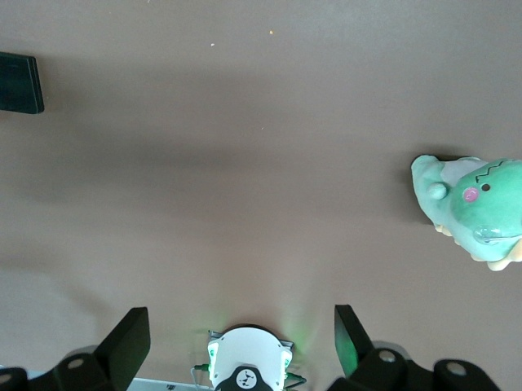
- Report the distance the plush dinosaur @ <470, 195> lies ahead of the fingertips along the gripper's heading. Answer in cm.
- 20.2 centimeters.
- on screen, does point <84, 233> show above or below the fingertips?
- Above.
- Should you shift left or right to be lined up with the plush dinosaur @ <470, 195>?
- Right.
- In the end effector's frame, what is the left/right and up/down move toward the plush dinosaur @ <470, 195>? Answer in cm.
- 25.3 centimeters right and 3.7 centimeters up.
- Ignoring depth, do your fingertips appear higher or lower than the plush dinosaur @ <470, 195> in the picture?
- Lower.
